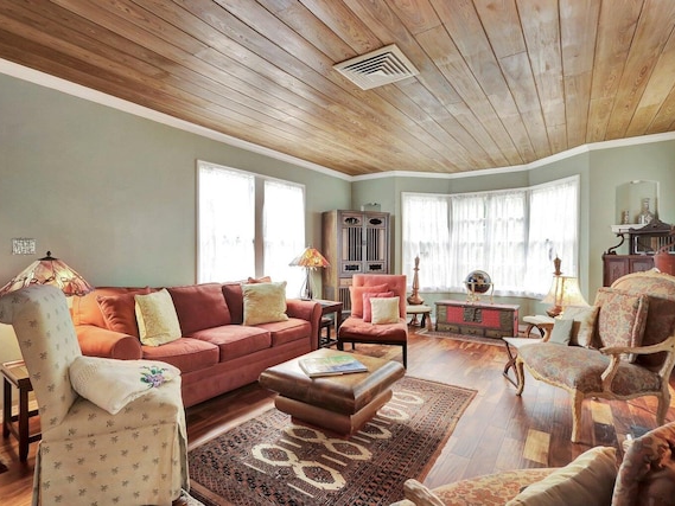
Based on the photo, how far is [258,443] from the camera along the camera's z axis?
2.31 meters

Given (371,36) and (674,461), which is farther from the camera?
(371,36)

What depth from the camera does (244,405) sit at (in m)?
2.89

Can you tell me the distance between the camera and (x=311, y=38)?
2261 millimetres

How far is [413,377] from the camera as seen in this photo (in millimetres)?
3579

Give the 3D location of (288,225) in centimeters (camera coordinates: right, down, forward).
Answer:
(-70, -39, 517)

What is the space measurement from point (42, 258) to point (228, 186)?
207 cm

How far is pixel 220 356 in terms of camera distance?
294 centimetres

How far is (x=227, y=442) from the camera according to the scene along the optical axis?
2.32 metres

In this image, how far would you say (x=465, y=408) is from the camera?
2897mm

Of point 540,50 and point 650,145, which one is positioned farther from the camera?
point 650,145

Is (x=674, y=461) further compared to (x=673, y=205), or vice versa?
(x=673, y=205)

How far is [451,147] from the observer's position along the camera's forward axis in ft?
15.6

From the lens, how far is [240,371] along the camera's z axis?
3108 mm

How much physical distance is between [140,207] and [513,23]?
10.9 feet

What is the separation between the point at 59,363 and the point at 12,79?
7.52 feet

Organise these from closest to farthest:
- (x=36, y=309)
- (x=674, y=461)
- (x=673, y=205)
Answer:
(x=674, y=461)
(x=36, y=309)
(x=673, y=205)

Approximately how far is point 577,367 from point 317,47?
2.74m

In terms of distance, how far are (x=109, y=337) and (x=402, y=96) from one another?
2928 mm

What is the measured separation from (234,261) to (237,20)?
2.80m

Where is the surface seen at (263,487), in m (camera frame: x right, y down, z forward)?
(-0.39, 1.23, 1.89)

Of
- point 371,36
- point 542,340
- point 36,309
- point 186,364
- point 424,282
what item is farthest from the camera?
point 424,282

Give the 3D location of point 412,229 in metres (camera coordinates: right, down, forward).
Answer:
(1.27, -0.41, 6.33)
